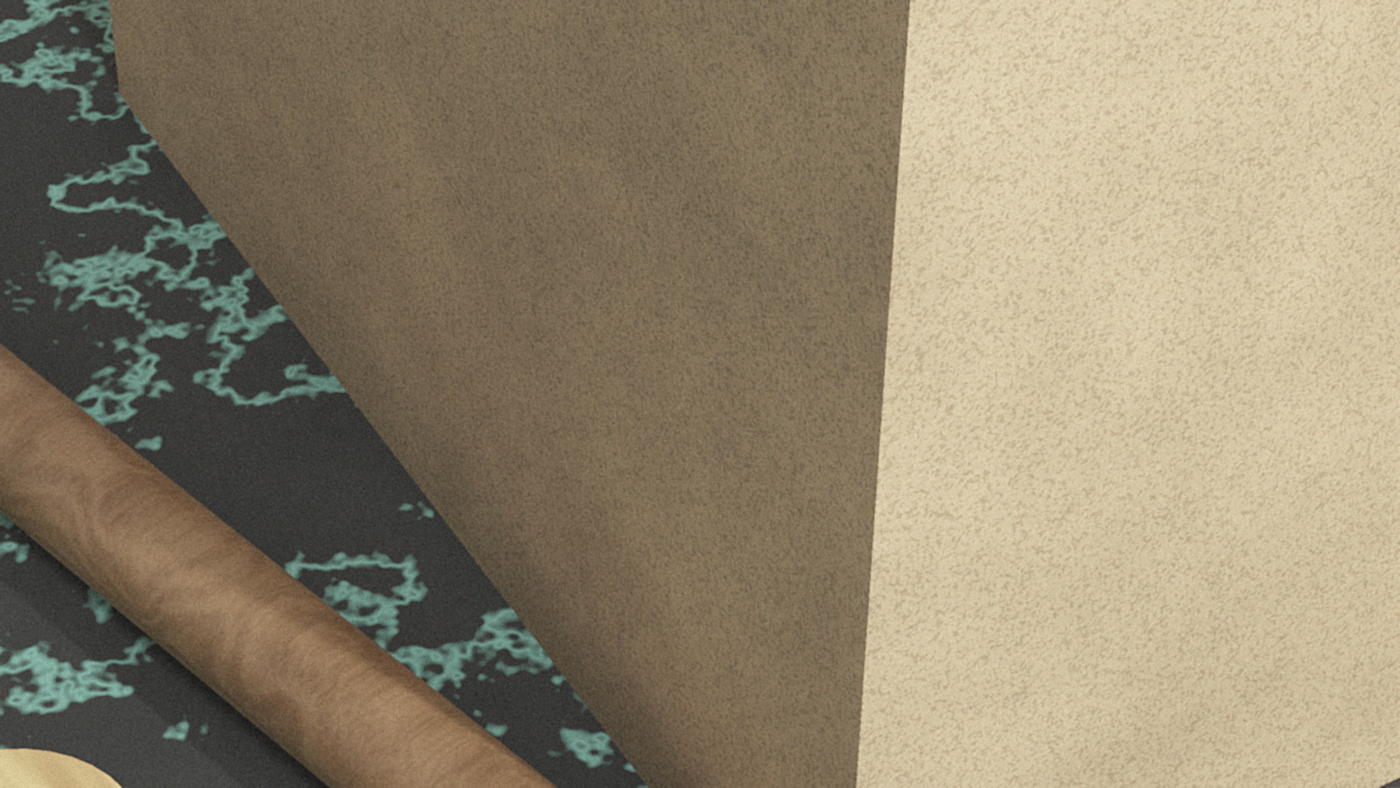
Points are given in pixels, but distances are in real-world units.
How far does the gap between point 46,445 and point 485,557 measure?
3.34 inches

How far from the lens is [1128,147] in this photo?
50.7 cm

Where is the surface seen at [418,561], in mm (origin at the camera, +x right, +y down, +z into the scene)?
(-54, 32, 691)

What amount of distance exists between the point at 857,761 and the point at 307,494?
178 millimetres

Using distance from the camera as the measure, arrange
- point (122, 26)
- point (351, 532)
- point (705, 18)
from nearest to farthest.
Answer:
point (705, 18), point (351, 532), point (122, 26)

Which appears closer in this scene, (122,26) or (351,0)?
(351,0)

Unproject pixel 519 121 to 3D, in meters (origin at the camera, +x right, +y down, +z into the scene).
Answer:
(-0.030, -0.045, 0.598)

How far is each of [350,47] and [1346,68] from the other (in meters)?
0.208

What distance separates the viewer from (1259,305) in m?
0.545

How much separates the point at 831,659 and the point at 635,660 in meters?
0.082

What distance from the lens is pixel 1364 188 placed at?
54.1 centimetres

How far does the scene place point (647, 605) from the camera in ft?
2.033

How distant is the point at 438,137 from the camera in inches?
24.93

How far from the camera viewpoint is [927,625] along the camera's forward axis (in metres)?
0.550

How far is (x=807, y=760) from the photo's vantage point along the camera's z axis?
58.0cm

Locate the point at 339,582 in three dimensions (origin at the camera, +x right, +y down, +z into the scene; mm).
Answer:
(-68, 36, 687)

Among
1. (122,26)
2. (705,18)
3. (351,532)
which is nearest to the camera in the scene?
(705,18)

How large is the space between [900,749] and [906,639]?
0.082ft

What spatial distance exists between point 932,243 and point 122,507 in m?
0.221

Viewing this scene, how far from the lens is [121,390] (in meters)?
0.726

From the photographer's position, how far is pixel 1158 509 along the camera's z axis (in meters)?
0.564

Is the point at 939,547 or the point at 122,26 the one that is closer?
the point at 939,547
